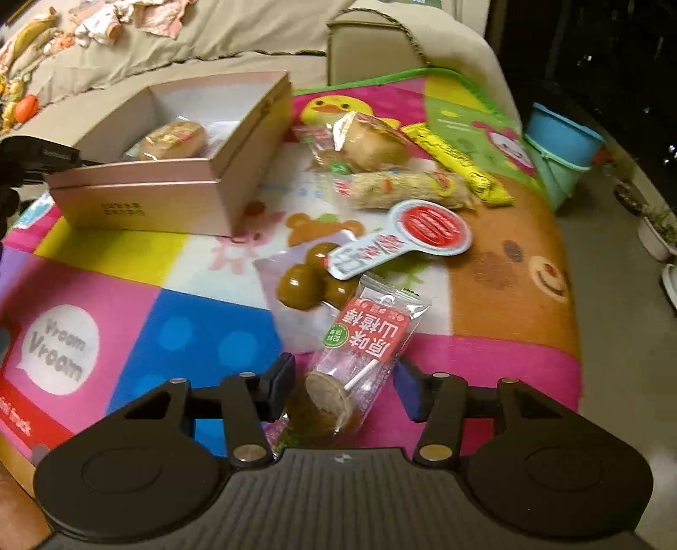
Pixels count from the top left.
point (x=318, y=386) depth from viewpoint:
5.7in
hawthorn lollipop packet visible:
yes
